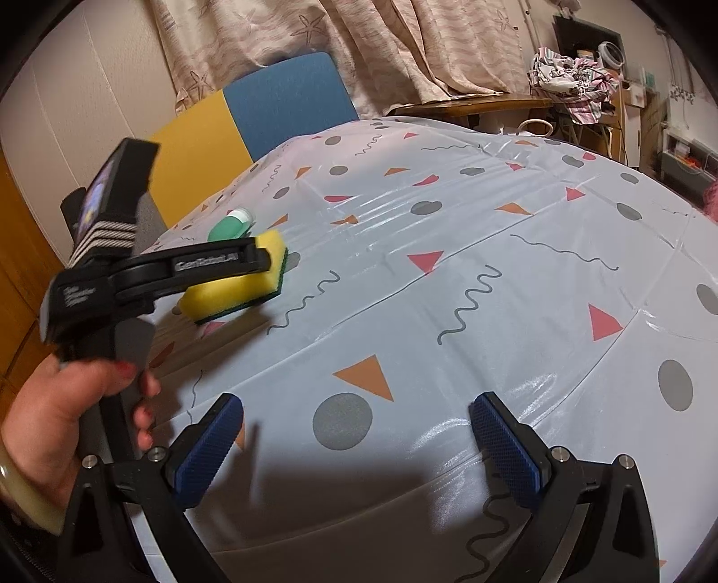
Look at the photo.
[request] How far into the scene is the spot at (461, 350), counting from the camera?
[reply] It's 13.5 centimetres away.
[request] Say the depth of the spot at (188, 326).
[reply] Roughly 23.9 centimetres.
[request] So which is further, the spot at (243, 236) or the spot at (260, 512)?
[reply] I'd go with the spot at (243, 236).
[request] I'm wondering how far the spot at (188, 326) is from the spot at (481, 494).
[reply] Estimated: 27.2 centimetres.
[request] From the camera's point of view, is the spot at (458, 178) or the spot at (481, 494) farther away?
[reply] The spot at (458, 178) is further away.
[request] Compute the norm of the vector from the spot at (260, 512) to the spot at (458, 178).
[reply] The distance is about 34.3 centimetres.
[request] Check whether the distance from the camera to the spot at (193, 181) is below 40 centimetres. Write 1 for yes and 0 for no.
[reply] 0
